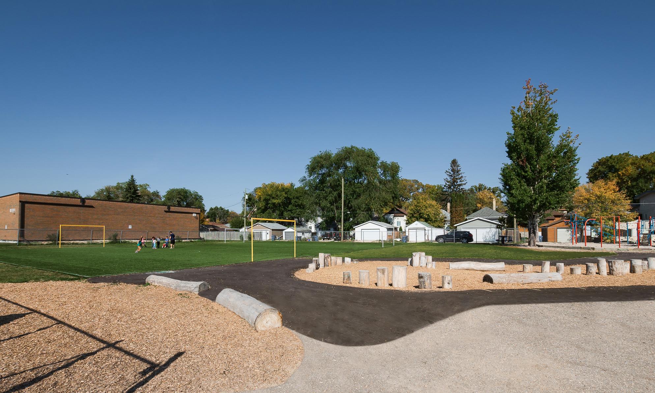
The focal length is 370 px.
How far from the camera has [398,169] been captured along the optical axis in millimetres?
75938

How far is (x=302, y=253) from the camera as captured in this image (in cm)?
2886

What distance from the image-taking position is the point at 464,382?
5.38m

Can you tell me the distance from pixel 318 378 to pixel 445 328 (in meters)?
3.43

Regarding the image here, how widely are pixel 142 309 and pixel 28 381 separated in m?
3.62

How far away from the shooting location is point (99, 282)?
1234 cm

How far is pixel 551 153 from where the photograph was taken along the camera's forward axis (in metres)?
33.2

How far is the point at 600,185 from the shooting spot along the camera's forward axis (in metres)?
58.7

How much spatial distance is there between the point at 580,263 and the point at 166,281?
1971 cm

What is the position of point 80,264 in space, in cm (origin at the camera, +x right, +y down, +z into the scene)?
(-1233, 339, 1850)

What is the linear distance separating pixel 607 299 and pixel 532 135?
2813cm

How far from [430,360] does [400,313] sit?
2.48 m

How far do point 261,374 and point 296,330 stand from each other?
2.19 meters

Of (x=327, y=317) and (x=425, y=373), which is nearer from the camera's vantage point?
(x=425, y=373)

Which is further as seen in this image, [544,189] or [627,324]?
[544,189]

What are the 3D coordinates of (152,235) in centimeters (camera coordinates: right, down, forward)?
(-2499, 550, 5288)

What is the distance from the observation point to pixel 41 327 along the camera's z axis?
6.93 meters

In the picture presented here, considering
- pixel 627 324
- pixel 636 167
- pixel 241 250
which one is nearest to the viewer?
pixel 627 324

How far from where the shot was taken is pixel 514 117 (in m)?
35.4

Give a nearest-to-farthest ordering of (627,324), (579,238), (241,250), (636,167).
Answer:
(627,324) < (241,250) < (579,238) < (636,167)

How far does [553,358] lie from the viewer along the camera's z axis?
6.16 meters

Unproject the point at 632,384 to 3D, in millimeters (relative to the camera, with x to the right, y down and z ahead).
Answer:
(4296, 2652, 5215)
